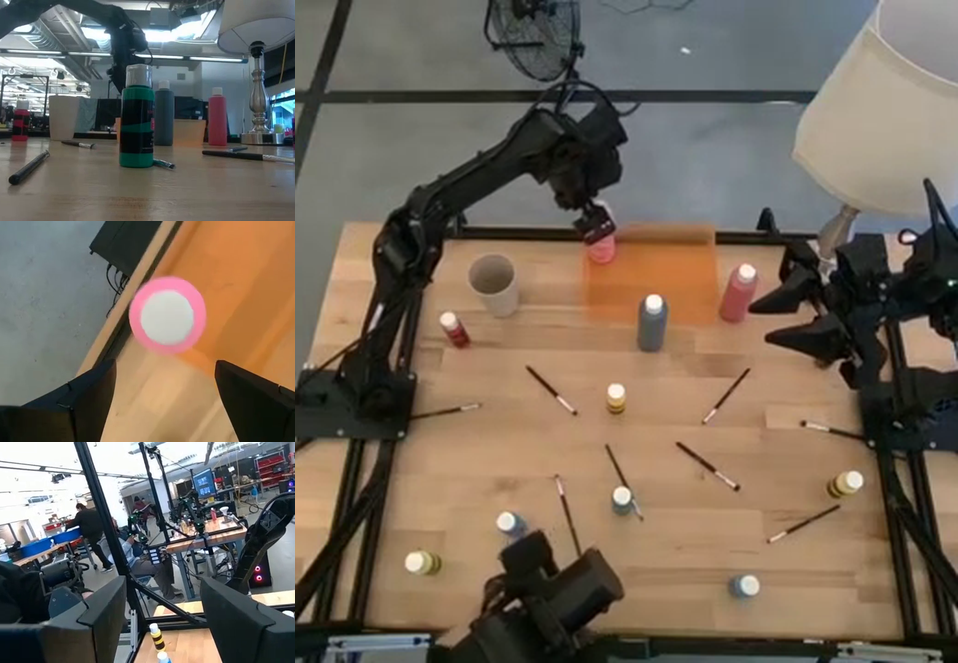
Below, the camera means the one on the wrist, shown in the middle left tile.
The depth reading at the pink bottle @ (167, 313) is 100 millimetres.
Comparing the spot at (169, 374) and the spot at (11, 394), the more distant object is the spot at (11, 394).
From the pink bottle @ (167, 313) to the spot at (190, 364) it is 179 millimetres.
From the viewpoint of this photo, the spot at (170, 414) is 275 millimetres away.
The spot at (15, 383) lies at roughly 1246 millimetres from the camera.
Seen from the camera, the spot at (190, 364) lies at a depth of 264 millimetres.
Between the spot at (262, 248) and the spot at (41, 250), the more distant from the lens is the spot at (41, 250).
